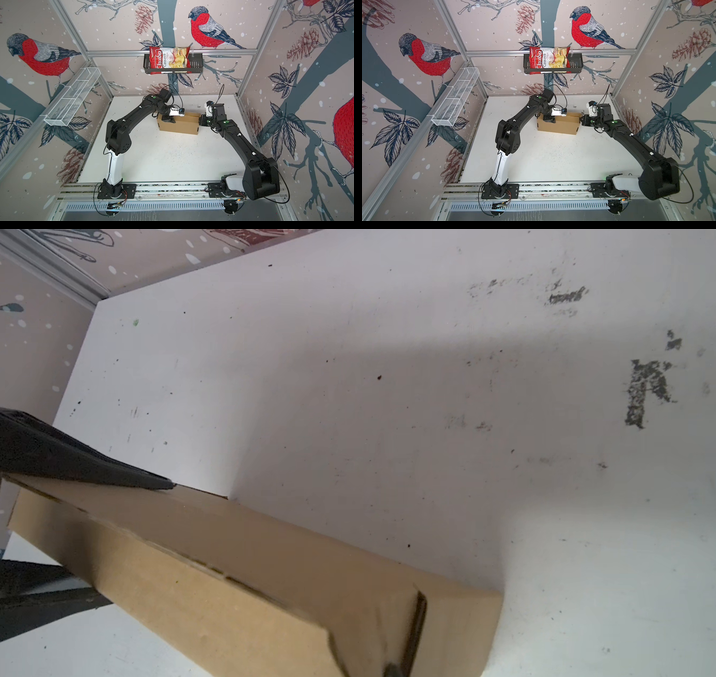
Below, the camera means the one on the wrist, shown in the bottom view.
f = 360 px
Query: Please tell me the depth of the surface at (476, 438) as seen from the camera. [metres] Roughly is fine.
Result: 0.28 metres
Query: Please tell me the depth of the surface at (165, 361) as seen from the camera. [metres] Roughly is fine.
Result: 0.54 metres
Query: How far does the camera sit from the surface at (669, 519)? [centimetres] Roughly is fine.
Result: 20 centimetres
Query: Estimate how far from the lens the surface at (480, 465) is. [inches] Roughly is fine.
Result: 11 inches
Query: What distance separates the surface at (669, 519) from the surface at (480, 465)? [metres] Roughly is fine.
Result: 0.12 metres
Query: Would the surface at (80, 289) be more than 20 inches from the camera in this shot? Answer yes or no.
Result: yes
